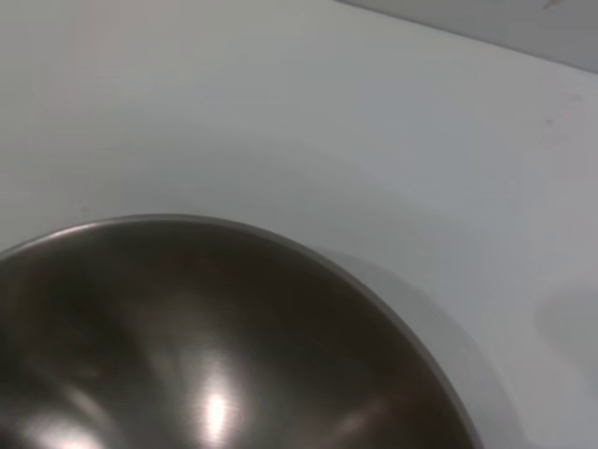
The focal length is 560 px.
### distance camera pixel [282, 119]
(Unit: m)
0.339 m.

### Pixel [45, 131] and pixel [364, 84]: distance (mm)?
193 mm.

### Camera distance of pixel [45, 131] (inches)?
13.1 in.

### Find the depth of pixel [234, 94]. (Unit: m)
0.347 m.

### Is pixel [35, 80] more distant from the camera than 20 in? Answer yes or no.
No.

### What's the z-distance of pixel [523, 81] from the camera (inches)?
14.1 in.

